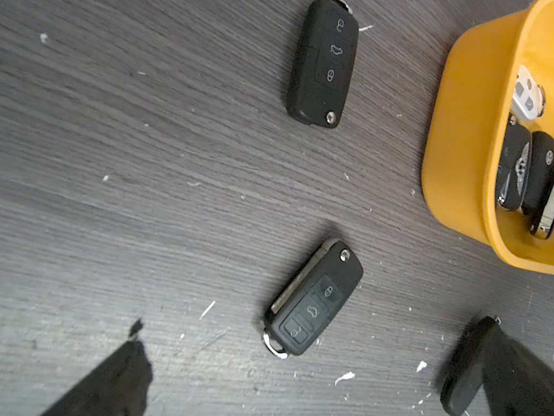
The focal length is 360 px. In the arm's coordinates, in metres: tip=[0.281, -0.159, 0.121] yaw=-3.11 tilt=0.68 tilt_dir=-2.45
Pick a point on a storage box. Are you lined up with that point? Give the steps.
Storage box: at (457, 138)
Going straight down, the gripper lands at: (200, 251)
Gap right in the picture ≈ 0.151 m
Gap up in the picture ≈ 0.053 m
Picture right, in the arm's axes = (cos(yaw), sin(yaw)) = (cos(-3.11), sin(-3.11)) = (-1.000, -0.032)
Picture up, in the arm's axes = (-sin(yaw), cos(yaw)) = (0.032, -1.000)
Move = gap right × picture right + gap up × picture up = 0.151 × (-1.000, -0.032) + 0.053 × (0.032, -1.000) = (-0.149, -0.058) m
New position = tip + move = (0.281, -0.159) + (-0.149, -0.058) = (0.132, -0.217) m
Distance to move = √((-0.149)² + (-0.058)²) = 0.160 m
Lined up (within 0.02 m)? 0.160 ≥ 0.02, so no
